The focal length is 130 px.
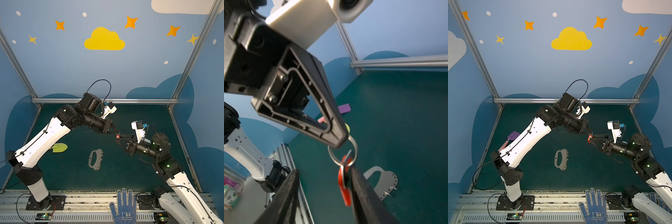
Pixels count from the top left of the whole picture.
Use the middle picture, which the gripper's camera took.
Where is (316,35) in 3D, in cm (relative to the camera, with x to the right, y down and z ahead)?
(-1.7, -6.3, 10.6)

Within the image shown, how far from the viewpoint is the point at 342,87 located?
908 millimetres

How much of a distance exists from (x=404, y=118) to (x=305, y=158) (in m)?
0.455

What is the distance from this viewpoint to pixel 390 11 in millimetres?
555

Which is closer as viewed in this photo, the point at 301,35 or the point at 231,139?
the point at 301,35

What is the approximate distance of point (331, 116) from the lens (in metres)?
0.094

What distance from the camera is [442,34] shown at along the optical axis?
1.621 ft

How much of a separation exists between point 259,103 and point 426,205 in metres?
0.404

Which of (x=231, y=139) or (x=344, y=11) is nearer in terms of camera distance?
(x=344, y=11)

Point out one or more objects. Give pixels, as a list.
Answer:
- keys (344, 182)

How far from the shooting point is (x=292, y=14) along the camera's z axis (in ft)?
0.272

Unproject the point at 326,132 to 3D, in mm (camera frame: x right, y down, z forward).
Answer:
(-8, 14, 94)

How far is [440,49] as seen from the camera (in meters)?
0.533

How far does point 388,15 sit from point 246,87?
2.260 feet

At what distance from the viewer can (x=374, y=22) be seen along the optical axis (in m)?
0.639

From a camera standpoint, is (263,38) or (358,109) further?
(358,109)

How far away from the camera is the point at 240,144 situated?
34.0cm

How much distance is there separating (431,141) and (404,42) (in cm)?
43.9
